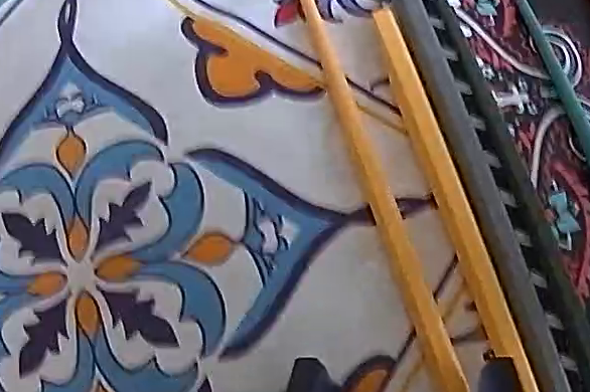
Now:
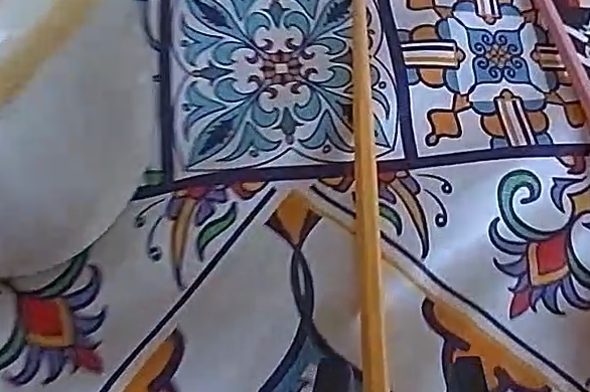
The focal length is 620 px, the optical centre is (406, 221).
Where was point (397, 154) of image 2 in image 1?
out of view
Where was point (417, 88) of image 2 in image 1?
out of view
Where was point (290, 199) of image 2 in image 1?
out of view
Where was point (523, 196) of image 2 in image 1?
out of view
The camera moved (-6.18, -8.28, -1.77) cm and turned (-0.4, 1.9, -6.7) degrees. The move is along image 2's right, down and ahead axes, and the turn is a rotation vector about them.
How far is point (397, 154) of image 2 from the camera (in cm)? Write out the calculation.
In image 1: out of view, so can't triangulate
Depth by eye ≈ 17.7 cm
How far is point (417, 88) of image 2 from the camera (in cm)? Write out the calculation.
In image 1: out of view, so can't triangulate
Depth by eye ≈ 18.2 cm
